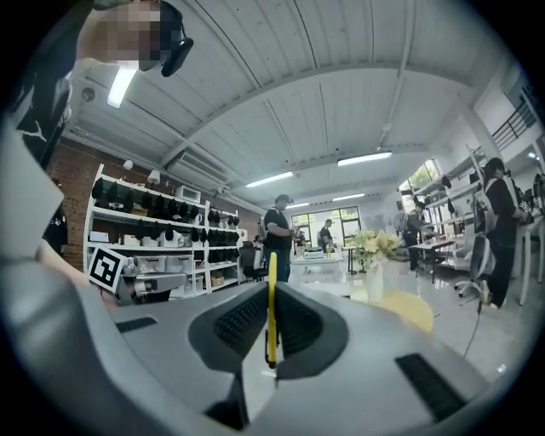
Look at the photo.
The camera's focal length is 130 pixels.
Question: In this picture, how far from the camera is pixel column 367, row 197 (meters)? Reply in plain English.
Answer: I'd say 4.74 metres.

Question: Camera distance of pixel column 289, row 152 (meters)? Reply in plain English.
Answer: 2.74 metres, roughly.

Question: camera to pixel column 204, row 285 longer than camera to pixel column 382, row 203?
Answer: no

